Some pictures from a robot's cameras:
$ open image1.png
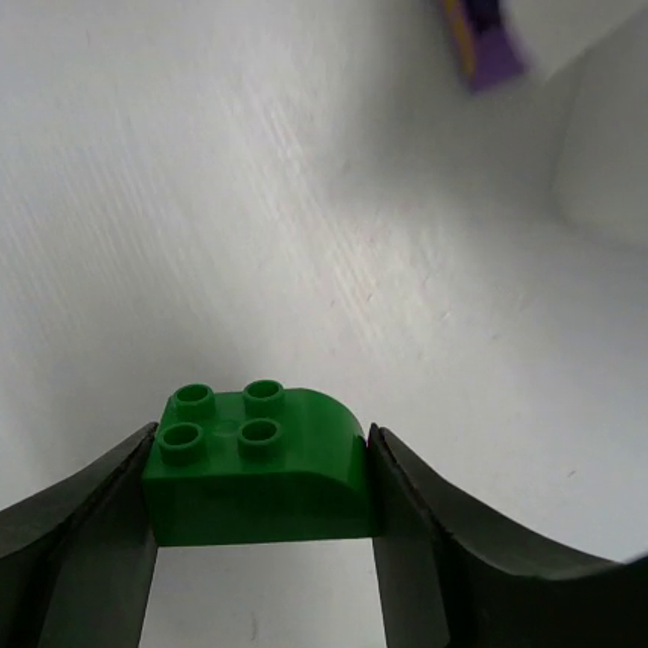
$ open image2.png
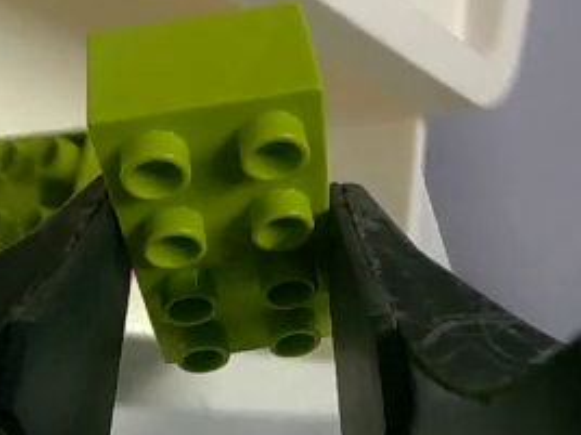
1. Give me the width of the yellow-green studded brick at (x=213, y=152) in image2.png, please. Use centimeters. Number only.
3.1
